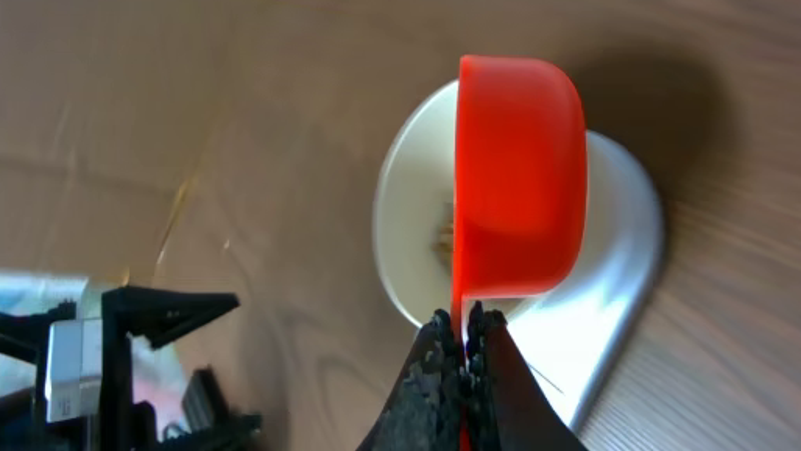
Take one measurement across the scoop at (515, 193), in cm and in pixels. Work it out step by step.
Actual size ~ 2.7 cm
Edge pixels: (455, 192), (585, 195)
Apparent size = sqrt((585 - 455)**2 + (195 - 192)**2) = 130 px
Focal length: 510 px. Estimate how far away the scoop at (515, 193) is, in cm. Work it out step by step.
Depth = focal length * actual size / apparent size = 510 * 2.7 / 130 = 10.6 cm
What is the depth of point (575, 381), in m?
0.318
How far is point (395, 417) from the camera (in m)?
0.066
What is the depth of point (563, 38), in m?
0.417
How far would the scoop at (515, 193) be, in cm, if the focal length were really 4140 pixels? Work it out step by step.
Depth = focal length * actual size / apparent size = 4140 * 2.7 / 130 = 86.0 cm
